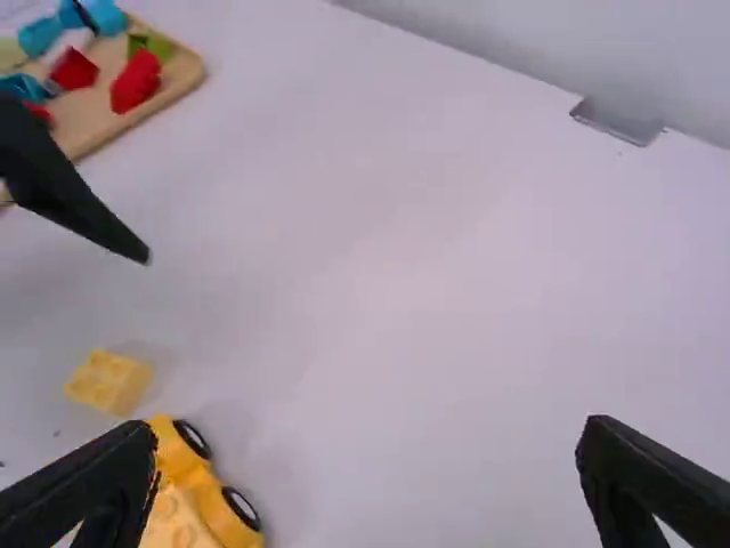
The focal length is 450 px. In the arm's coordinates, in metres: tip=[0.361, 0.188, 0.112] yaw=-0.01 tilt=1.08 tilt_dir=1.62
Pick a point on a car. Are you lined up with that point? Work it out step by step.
Car: at (196, 508)
Spot straight below the gripper: (411, 530)
Gap right in the image ≈ -0.094 m
Gap up in the image ≈ 0.006 m
Image right, in the arm's axes = (cos(yaw), sin(yaw)) = (cos(-0.01), sin(-0.01)) = (1.000, -0.010)
Image up, in the arm's axes = (-sin(yaw), cos(yaw)) = (0.010, 1.000)
Move = gap right * image right + gap up * image up = -0.094 * (1.000, -0.010) + 0.006 * (0.010, 1.000) = (-0.094, 0.007) m
New position = tip + move = (0.361, 0.188) + (-0.094, 0.007) = (0.267, 0.195) m
Distance to move = sqrt((-0.094)^2 + 0.007^2) = 0.094 m
Lined up (within 0.02 m)? 0.094 >= 0.02, so no
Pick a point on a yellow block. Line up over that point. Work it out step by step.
Yellow block: at (110, 383)
Spot straight below the gripper: (411, 530)
Gap right in the image ≈ -0.170 m
Gap up in the image ≈ 0.076 m
Image right, in the arm's axes = (cos(yaw), sin(yaw)) = (cos(-0.01), sin(-0.01)) = (1.000, -0.010)
Image up, in the arm's axes = (-sin(yaw), cos(yaw)) = (0.010, 1.000)
Move = gap right * image right + gap up * image up = -0.170 * (1.000, -0.010) + 0.076 * (0.010, 1.000) = (-0.169, 0.078) m
New position = tip + move = (0.361, 0.188) + (-0.169, 0.078) = (0.192, 0.266) m
Distance to move = sqrt((-0.169)^2 + 0.078^2) = 0.186 m
Lined up already (within 0.02 m)? 0.186 >= 0.02, so no
